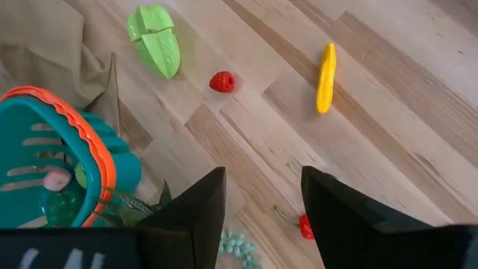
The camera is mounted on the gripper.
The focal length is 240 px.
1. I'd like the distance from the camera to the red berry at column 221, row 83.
That's 25.0 cm.
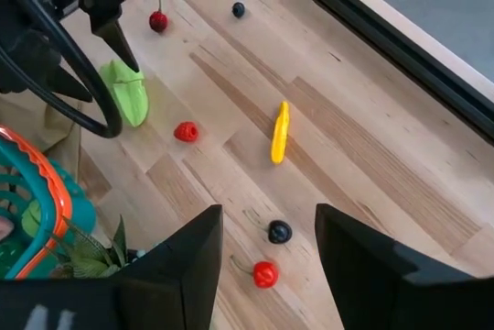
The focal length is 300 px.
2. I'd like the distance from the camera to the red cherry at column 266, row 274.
That's 29.3 cm.
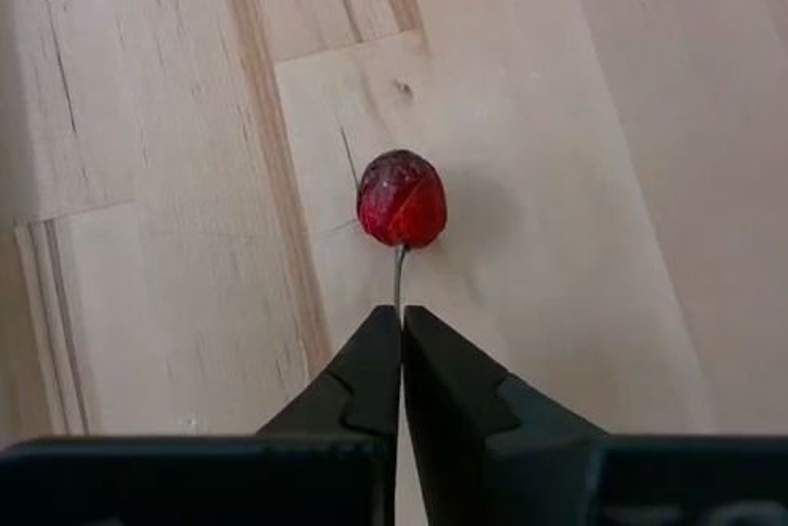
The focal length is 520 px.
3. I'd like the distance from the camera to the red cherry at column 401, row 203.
That's 12.0 cm.
